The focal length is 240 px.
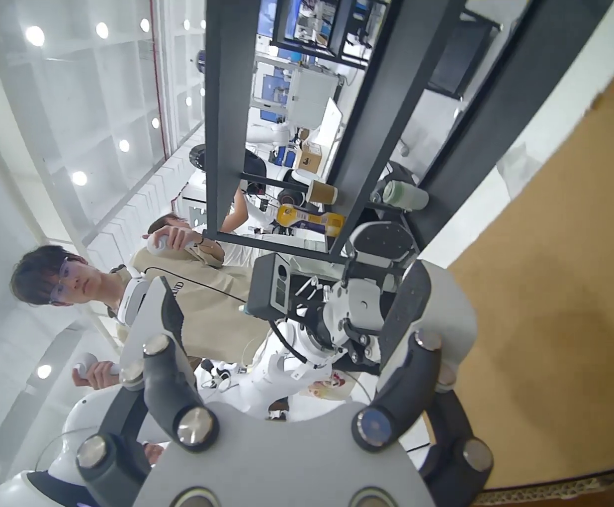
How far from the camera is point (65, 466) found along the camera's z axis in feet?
0.999

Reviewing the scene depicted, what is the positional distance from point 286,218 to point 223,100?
30.9 centimetres

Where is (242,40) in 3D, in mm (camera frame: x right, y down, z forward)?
(-126, -411, 434)

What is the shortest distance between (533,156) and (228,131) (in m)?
0.511

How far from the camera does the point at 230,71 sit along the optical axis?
1.337 ft

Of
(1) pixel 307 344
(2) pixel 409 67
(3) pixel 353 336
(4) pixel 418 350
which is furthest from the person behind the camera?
(2) pixel 409 67

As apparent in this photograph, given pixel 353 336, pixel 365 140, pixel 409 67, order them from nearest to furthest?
pixel 353 336
pixel 409 67
pixel 365 140

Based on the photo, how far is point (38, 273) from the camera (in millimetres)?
593

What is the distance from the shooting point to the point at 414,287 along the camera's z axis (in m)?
0.089

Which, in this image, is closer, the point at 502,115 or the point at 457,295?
the point at 457,295

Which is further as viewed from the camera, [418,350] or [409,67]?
[409,67]

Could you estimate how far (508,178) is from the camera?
0.323 m

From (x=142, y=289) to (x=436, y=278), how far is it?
33.31 inches

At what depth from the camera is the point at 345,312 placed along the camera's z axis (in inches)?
9.90

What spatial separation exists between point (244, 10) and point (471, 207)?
52.9 centimetres

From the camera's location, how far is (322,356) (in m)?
0.321

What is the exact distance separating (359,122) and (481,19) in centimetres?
115.3

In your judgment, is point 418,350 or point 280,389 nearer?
point 418,350

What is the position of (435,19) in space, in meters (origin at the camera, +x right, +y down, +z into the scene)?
(0.206, -0.372, 0.355)

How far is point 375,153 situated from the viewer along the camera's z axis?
1.652 feet

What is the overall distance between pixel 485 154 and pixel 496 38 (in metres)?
1.022

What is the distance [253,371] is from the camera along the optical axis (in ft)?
1.415

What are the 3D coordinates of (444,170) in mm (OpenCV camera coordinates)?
(484, -289, 850)
